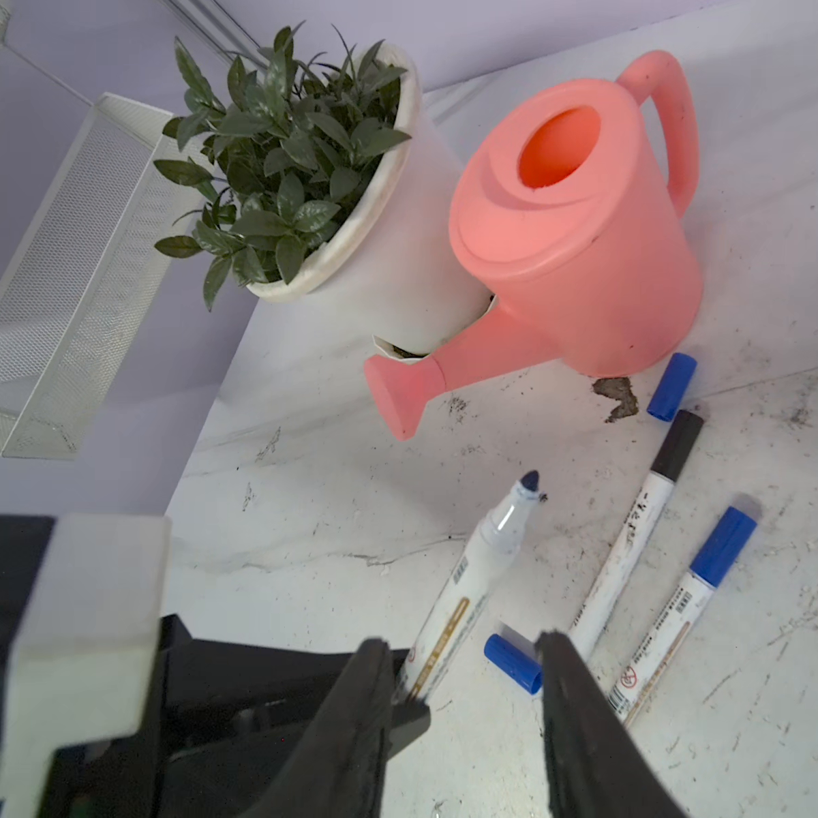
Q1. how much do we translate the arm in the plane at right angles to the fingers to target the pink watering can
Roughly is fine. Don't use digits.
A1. five centimetres to the right, six centimetres up

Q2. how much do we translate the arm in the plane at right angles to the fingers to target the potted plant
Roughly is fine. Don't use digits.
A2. eight centimetres to the left, eight centimetres up

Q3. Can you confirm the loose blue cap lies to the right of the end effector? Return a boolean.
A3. true

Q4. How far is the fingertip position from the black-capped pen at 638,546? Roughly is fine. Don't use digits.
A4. seventeen centimetres

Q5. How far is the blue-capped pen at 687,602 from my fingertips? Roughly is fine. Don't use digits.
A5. sixteen centimetres

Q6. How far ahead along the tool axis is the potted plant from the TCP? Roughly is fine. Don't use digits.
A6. twenty centimetres

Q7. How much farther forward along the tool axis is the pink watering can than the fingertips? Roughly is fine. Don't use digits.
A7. thirteen centimetres

